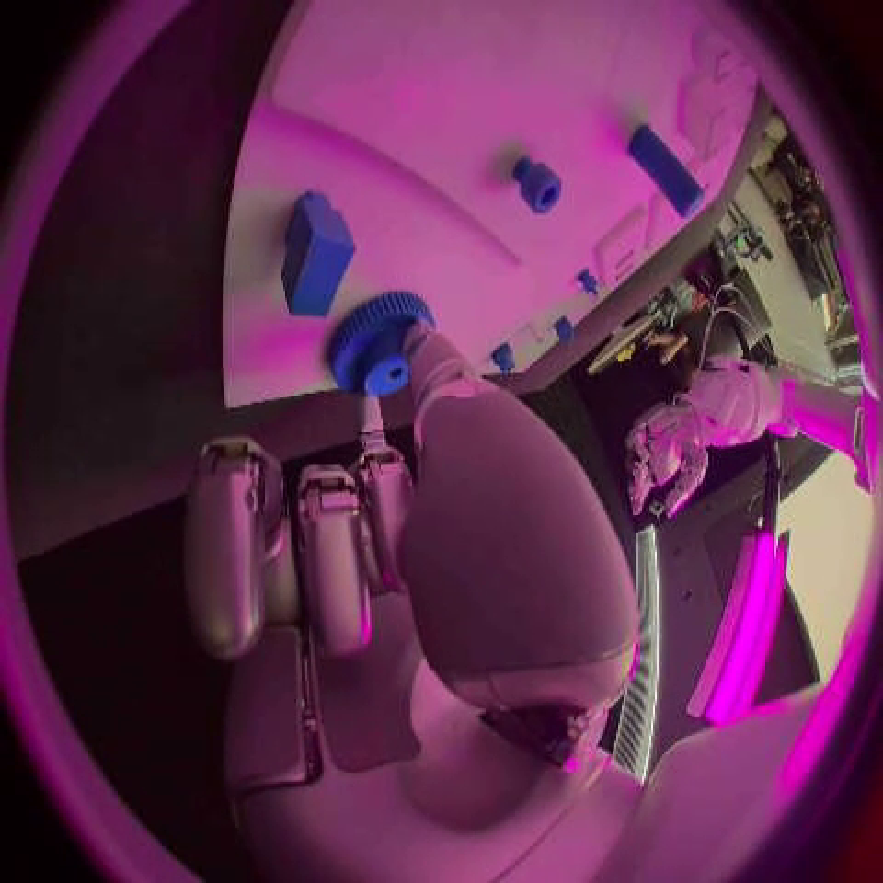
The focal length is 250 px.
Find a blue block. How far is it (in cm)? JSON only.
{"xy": [321, 247], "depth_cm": 4.8}
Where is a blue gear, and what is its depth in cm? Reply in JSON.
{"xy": [366, 357], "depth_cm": 11.7}
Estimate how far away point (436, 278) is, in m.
0.116
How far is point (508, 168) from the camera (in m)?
0.064
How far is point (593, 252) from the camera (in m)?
0.162
